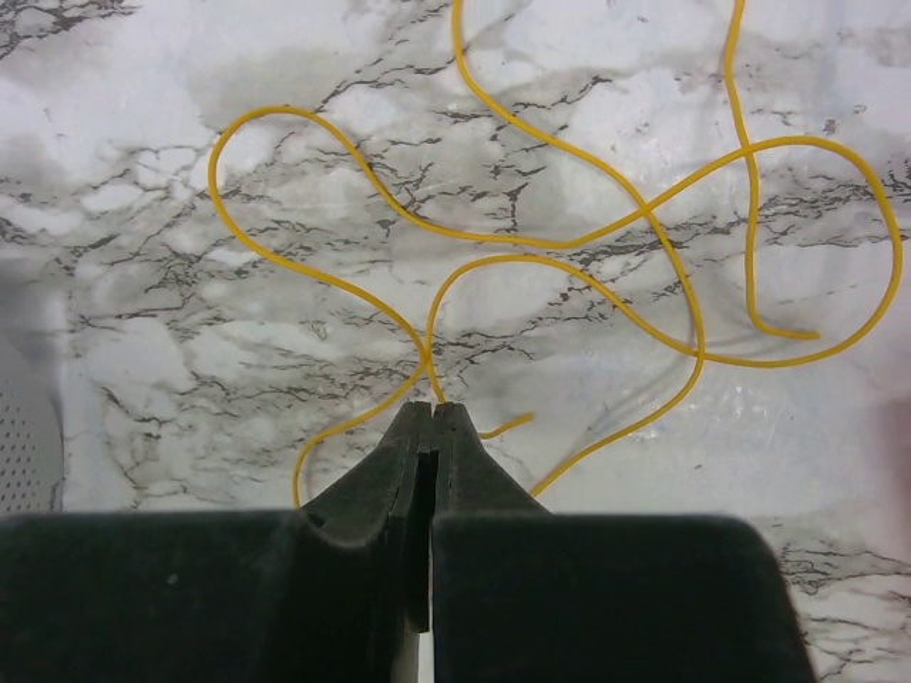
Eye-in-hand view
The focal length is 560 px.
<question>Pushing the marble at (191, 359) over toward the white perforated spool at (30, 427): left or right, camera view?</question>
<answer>left</answer>
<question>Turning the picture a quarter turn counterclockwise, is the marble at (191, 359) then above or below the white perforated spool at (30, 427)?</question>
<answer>above</answer>
